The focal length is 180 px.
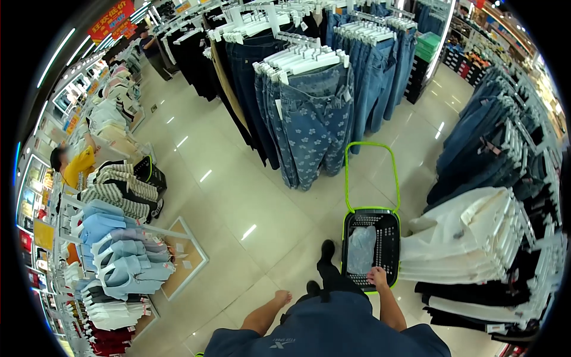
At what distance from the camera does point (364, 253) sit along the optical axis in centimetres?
134.3

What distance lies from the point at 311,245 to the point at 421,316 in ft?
4.29

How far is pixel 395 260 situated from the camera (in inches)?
38.79

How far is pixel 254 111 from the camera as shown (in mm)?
852

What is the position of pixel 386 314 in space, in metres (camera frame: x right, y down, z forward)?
(0.284, 0.382, 0.419)

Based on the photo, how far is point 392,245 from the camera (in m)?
1.07

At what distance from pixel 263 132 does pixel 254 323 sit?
36.63 inches

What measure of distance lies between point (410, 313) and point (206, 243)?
213.2 centimetres

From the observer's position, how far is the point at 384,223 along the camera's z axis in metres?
1.22

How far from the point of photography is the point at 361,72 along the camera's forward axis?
31.78 inches

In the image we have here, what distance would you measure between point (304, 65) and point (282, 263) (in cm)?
140.3

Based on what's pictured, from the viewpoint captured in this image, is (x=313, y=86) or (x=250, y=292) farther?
(x=250, y=292)

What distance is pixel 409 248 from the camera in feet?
2.65

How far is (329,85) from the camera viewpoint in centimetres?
66.9

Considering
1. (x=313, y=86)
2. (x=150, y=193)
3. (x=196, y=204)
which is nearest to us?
(x=313, y=86)

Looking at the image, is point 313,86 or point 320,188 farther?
point 320,188

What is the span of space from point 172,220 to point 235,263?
970 mm

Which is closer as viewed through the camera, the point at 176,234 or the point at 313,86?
the point at 313,86

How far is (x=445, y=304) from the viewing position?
0.65 m

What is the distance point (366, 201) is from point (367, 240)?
338 mm

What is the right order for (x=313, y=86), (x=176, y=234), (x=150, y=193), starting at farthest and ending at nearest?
(x=176, y=234) → (x=150, y=193) → (x=313, y=86)

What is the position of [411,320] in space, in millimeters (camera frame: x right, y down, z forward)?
(1135, 1255, 1173)

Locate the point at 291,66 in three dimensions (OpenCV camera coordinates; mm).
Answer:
(-10, -456, 552)
